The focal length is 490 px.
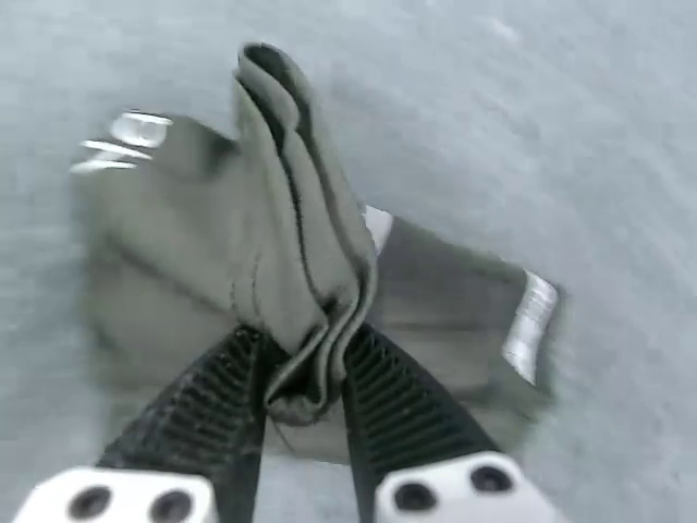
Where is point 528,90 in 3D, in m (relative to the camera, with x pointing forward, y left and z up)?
(0.251, -0.095, 0.083)

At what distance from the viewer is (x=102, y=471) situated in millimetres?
77

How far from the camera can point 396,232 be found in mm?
232

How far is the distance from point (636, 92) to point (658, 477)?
205 mm

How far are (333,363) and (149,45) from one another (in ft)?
0.59

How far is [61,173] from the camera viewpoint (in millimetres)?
217

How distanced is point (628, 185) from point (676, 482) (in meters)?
0.16

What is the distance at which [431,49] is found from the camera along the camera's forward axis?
0.24 m

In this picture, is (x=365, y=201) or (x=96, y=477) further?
(x=365, y=201)

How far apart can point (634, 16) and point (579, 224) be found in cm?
11.5

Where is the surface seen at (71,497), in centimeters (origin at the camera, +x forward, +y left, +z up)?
(7.2, 3.9, -3.5)

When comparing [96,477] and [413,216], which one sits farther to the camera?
[413,216]

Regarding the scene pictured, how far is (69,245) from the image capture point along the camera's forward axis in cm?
21.7

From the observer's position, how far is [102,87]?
0.723ft

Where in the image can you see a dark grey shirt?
(271, 228)

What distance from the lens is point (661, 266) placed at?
261 millimetres

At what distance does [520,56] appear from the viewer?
0.25 meters

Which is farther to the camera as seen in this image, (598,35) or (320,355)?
(598,35)
